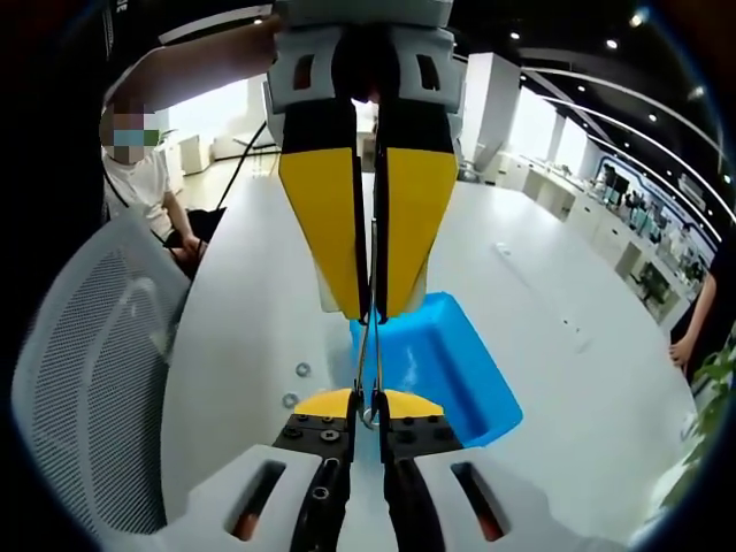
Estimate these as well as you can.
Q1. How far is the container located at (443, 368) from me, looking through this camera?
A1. It's roughly 9.9 in from the lens.

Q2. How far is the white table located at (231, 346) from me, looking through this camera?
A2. It's roughly 9.4 in from the lens.

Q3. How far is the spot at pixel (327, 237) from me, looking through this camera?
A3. It's roughly 2.4 in from the lens.

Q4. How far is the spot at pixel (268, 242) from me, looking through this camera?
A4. It's roughly 15.8 in from the lens.

